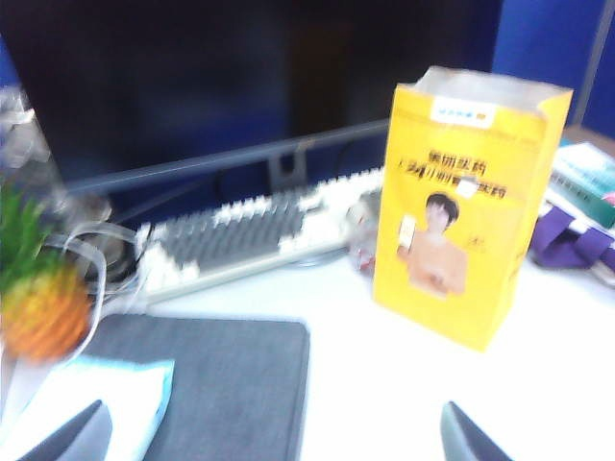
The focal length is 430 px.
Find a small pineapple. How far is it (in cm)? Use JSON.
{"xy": [43, 302], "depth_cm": 49.0}
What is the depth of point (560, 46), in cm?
84.0
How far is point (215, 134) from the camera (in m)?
0.56
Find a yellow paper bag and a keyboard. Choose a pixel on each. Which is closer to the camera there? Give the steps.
Yellow paper bag: at (473, 141), depth ≈ 39.9 cm
Keyboard: at (193, 252), depth ≈ 63.9 cm
Compare the depths: 39.9 < 63.9
Answer: yellow paper bag
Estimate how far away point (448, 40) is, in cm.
61.0
